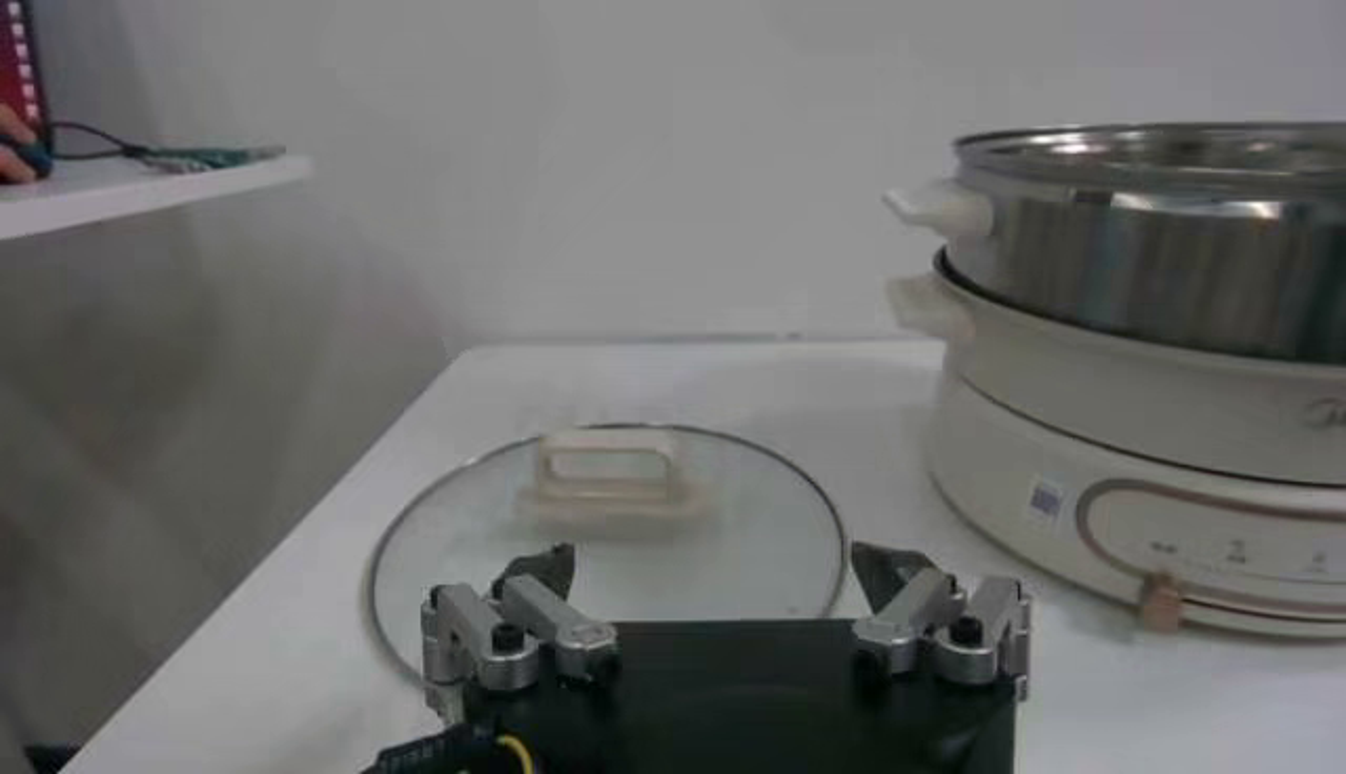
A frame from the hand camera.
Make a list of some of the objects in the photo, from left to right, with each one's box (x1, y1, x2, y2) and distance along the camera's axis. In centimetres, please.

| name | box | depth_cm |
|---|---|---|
| white shelf | [0, 156, 311, 240] | 40.2 |
| glass pot lid | [364, 425, 845, 677] | 43.8 |
| stainless steel steamer pot | [888, 122, 1346, 364] | 26.9 |
| white electric cooker | [890, 126, 1346, 637] | 30.9 |

